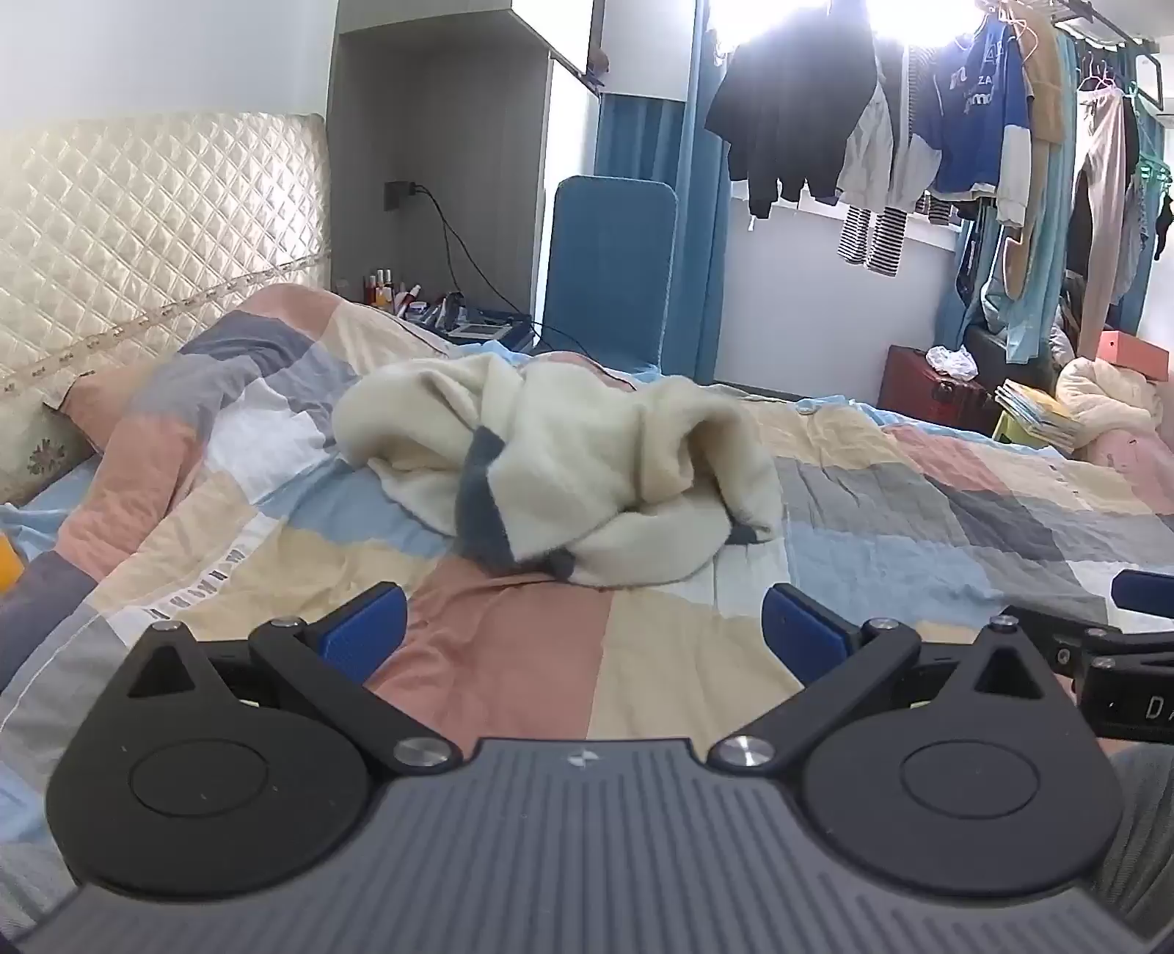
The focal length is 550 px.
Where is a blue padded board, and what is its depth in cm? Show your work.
Pixel: (609, 276)
Opposite edges: (549, 268), (670, 280)
Span in pixels = √((670 − 549)² + (280 − 268)²) = 122 px
Real span ≈ 34.9 cm
Depth = focal length × real span ÷ span in pixels = 550 × 34.9 ÷ 122 = 157.3 cm
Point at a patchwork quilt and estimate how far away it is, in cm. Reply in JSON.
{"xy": [221, 514], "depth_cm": 49.8}
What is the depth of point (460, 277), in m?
1.562
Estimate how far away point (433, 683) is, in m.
0.342
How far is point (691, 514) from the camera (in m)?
0.478
